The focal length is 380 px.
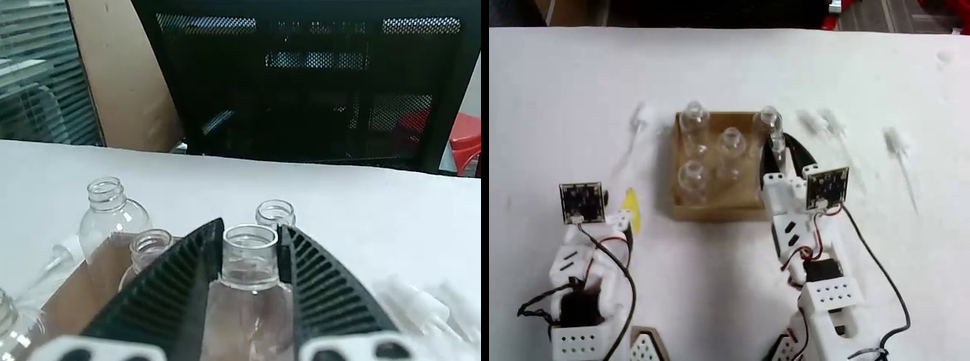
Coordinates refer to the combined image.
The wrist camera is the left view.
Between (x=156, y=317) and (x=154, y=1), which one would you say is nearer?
(x=156, y=317)

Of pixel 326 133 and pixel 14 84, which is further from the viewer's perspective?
pixel 14 84

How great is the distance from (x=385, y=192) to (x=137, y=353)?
0.389 meters

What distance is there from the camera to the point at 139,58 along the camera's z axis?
1.098 m

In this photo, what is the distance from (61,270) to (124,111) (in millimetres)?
805

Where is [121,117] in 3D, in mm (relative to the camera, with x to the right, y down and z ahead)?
(-338, -179, 1093)

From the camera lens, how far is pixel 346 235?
359 millimetres

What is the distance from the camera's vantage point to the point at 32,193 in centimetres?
47.1

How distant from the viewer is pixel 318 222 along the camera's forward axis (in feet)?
1.246

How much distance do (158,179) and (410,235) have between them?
0.293 meters

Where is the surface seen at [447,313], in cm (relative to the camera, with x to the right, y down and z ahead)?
(15.0, 9.7, 27.7)

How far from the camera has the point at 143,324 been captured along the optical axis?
0.283 ft

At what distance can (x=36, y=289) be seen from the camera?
33.6 cm

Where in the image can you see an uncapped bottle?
(249, 269)

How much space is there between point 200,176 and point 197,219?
0.092 m

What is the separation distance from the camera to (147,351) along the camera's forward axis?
0.240 feet

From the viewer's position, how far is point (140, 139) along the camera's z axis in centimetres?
118.6

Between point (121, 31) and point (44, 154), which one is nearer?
point (44, 154)
